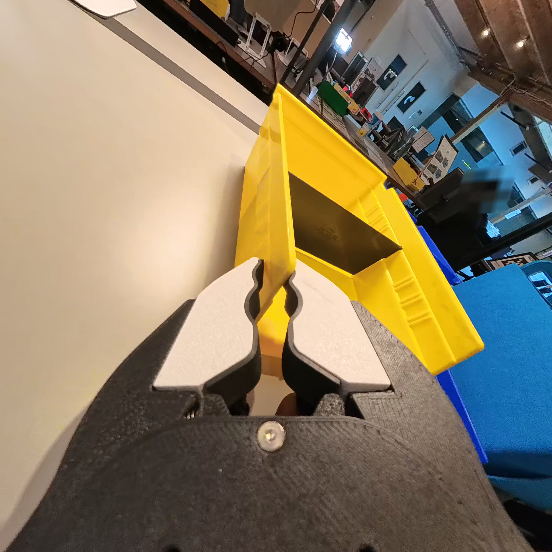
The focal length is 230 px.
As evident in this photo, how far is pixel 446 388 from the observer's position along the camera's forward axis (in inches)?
16.32

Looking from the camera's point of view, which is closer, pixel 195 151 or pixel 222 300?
pixel 222 300

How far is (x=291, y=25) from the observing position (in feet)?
4.847

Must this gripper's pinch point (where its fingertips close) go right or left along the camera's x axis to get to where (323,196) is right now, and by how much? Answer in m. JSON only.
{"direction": "right", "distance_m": 0.050}

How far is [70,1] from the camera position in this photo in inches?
11.50

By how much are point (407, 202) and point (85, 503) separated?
457.6cm

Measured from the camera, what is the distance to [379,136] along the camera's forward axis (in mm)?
3172

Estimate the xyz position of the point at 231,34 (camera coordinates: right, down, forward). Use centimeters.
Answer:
(-23.5, -128.2, 122.7)

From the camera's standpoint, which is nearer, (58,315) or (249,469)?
(249,469)

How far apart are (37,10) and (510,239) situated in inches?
57.48

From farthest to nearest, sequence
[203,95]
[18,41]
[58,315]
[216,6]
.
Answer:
[216,6], [203,95], [18,41], [58,315]

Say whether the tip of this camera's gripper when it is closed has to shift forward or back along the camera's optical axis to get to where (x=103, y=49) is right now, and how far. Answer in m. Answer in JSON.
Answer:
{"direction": "forward", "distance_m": 0.137}

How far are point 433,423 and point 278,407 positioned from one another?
141mm

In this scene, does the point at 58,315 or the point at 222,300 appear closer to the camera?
the point at 222,300

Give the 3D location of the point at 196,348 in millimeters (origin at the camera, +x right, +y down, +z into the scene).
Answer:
(-25, 23, 74)

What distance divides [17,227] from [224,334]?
158mm

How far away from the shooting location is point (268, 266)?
0.465 ft

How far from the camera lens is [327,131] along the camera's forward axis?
31.1cm

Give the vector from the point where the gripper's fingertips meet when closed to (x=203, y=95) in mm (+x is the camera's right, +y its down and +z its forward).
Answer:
(-116, -286, 233)

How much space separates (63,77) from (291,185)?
9.47 inches

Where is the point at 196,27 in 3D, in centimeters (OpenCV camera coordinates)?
(-39.4, -123.1, 114.7)

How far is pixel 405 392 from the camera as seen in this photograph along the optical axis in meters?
0.062

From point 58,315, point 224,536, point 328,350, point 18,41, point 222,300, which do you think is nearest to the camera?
point 224,536

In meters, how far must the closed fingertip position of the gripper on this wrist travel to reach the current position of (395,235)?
0.246

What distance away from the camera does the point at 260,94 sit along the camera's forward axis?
4.796 ft

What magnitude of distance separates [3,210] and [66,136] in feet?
0.299

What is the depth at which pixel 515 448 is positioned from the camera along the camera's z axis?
0.369m
